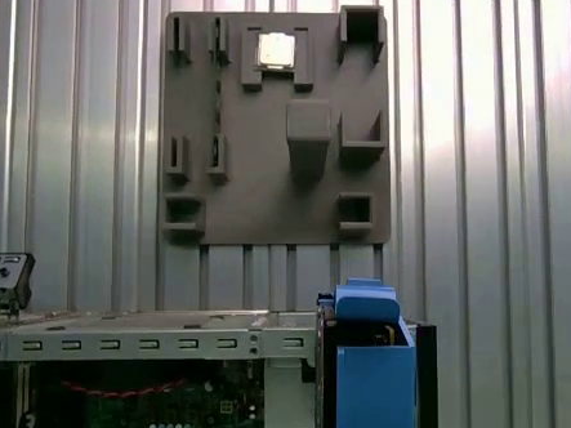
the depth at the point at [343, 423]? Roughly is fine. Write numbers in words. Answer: twelve centimetres
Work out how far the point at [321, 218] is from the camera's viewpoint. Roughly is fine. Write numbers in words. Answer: forty-six centimetres
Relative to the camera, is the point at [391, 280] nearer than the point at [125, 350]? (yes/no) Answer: no
